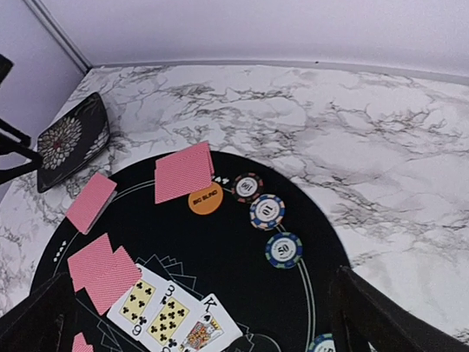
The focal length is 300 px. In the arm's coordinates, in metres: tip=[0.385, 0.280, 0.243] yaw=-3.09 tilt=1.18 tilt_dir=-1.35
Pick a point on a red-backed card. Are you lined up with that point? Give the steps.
Red-backed card: pixel (95, 197)
Going straight down, the gripper lands at: (291, 324)
Gap right in the image ≈ -0.279 m
Gap up in the image ≈ 0.206 m
Image right, in the arm's axes = (cos(yaw), sin(yaw)) = (cos(-3.09), sin(-3.09)) = (-0.999, -0.052)
Image up, in the arm's axes = (-sin(yaw), cos(yaw)) = (0.052, -0.999)
Move = gap right * image right + gap up * image up = -0.279 * (-0.999, -0.052) + 0.206 * (0.052, -0.999) = (0.289, -0.191) m
Target = tip + move = (0.385, 0.280) + (0.289, -0.191) = (0.674, 0.089) m
Length of the move = sqrt(0.289^2 + (-0.191)^2) = 0.346 m
Lined up (within 0.02 m)? 0.346 >= 0.02, so no
